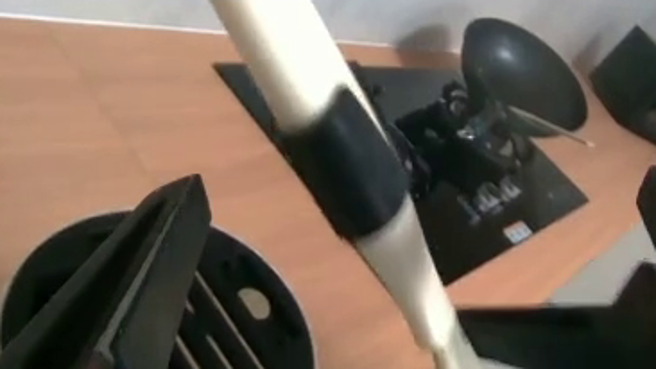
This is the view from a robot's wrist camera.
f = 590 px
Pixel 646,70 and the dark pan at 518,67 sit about 0.606 metres from each other.
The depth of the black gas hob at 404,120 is 0.960 metres.
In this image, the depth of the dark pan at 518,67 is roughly 1.058 metres.
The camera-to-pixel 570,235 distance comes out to 0.983 metres.
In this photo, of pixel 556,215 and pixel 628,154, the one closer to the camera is pixel 556,215.
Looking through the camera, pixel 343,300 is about 0.651 metres away.
